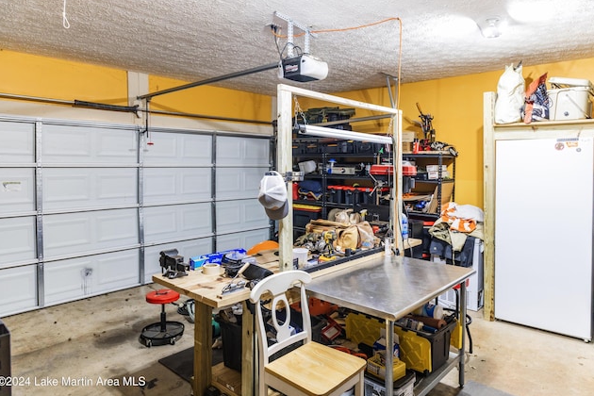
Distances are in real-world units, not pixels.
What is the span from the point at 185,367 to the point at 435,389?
1.86 m

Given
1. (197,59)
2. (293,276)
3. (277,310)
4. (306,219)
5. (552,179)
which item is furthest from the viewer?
(306,219)

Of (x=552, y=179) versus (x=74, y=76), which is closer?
(x=552, y=179)

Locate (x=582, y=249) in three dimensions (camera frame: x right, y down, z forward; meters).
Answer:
(2.52, 0.45, 3.45)

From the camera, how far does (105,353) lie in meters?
3.28

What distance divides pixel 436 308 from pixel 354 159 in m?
3.34

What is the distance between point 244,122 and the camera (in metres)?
6.14

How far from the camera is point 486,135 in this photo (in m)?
3.95

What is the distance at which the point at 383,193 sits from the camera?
5.06 meters

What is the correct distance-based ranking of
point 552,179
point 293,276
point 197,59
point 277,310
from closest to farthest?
1. point 293,276
2. point 277,310
3. point 552,179
4. point 197,59

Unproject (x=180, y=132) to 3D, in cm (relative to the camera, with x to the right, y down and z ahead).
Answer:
(-158, -89, 534)

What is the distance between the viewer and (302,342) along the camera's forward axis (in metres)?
2.39

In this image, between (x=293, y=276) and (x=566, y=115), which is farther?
(x=566, y=115)

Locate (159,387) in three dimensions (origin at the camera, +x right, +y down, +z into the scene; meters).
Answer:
(-0.97, 1.34, 2.76)

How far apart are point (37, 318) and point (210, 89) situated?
358 centimetres

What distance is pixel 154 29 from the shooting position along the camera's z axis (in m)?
3.25

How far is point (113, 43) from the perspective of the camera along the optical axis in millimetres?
3678

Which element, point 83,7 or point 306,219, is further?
point 306,219

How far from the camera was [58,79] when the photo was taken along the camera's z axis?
4352mm

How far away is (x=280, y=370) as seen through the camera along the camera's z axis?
1.88m

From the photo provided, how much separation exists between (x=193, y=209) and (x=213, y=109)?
1.49m

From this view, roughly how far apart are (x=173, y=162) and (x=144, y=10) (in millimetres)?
2618

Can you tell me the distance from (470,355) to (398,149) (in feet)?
5.94
